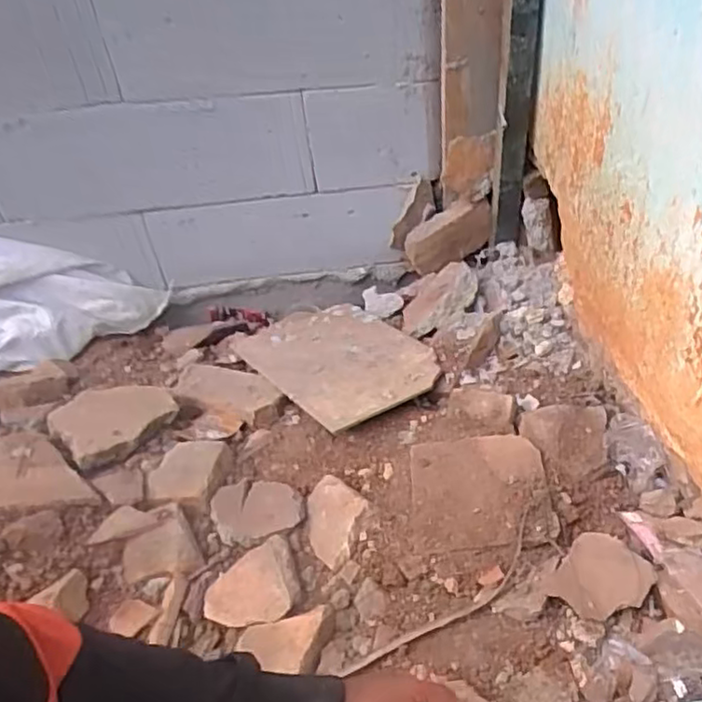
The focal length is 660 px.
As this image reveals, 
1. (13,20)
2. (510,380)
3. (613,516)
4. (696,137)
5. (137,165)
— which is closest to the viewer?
(696,137)

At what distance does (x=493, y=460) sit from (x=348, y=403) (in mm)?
278

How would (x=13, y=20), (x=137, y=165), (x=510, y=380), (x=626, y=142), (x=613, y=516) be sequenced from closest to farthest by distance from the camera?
(x=613, y=516)
(x=626, y=142)
(x=510, y=380)
(x=13, y=20)
(x=137, y=165)

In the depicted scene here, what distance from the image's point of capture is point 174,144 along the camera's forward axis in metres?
1.552

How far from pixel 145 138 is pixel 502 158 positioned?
2.490 ft

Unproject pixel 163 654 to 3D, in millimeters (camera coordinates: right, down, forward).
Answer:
(-130, 221, 483)

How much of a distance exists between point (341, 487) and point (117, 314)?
2.655 ft

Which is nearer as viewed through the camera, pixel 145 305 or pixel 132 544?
pixel 132 544

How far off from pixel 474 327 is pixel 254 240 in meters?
0.621

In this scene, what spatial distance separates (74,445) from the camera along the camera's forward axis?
112.3 centimetres

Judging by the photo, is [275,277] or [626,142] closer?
[626,142]

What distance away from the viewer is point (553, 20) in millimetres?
1237

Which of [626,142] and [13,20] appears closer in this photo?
[626,142]

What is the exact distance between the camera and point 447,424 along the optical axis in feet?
3.580

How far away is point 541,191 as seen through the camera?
1.450 m

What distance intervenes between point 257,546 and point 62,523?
0.900 feet

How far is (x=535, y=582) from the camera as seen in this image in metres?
0.846

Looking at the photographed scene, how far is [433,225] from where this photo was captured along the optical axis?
1574 millimetres

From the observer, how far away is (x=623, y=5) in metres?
0.992

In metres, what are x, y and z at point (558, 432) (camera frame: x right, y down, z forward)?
(0.343, 0.133, 1.018)

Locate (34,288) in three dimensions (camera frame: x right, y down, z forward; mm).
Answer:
(-646, -118, 1565)

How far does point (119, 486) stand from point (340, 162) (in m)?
0.857

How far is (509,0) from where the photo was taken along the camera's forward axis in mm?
1270
